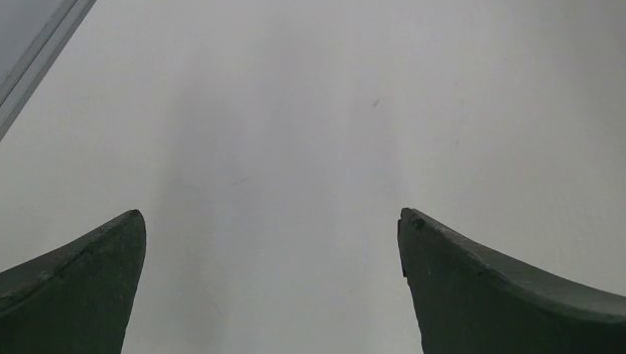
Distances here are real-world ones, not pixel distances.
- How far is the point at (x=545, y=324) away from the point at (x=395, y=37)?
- Around 312 millimeters.
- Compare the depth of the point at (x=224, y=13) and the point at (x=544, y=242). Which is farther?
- The point at (x=224, y=13).
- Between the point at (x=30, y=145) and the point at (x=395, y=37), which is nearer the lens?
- The point at (x=30, y=145).
